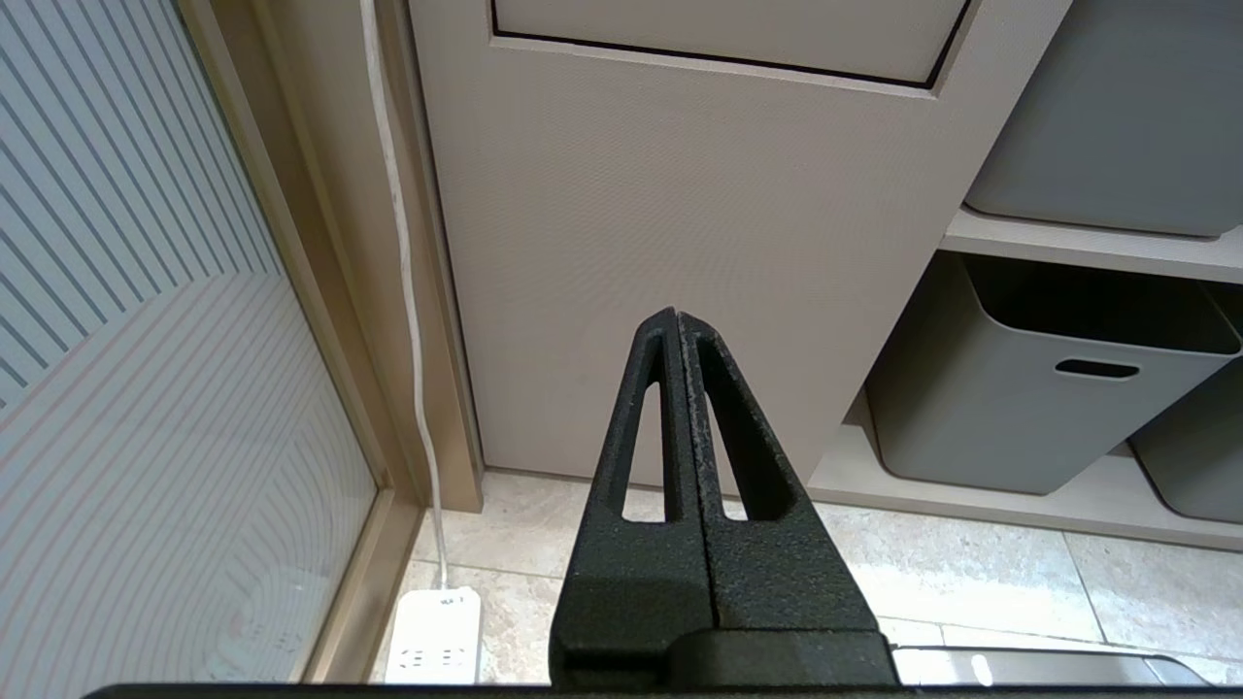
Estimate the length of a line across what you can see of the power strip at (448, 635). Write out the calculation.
True size ≈ 9.6 cm
Opposite edges: (392, 635), (480, 635)
Size in pixels = 480 − 392 = 88 px
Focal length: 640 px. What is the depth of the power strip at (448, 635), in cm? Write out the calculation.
Distance = focal length × true size / size in pixels = 640 × 9.6 / 88 = 69.8 cm
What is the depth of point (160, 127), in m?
0.335
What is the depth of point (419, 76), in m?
0.459
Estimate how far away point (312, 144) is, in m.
0.444
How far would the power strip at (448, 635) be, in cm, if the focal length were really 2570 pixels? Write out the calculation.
Distance = focal length × true size / size in pixels = 2570 × 9.6 / 88 = 280.4 cm
